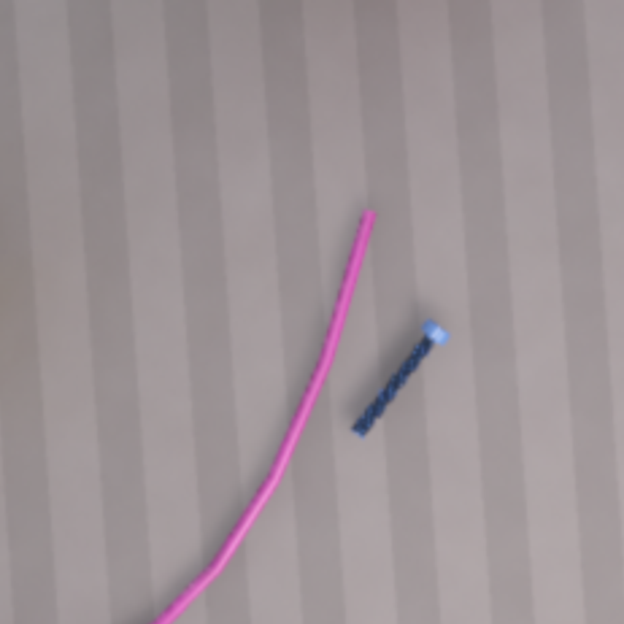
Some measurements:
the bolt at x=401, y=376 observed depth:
14.8 in
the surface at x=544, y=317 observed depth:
15.0 in
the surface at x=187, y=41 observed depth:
14.9 in
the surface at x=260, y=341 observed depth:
15.1 in
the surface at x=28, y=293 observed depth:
15.1 in
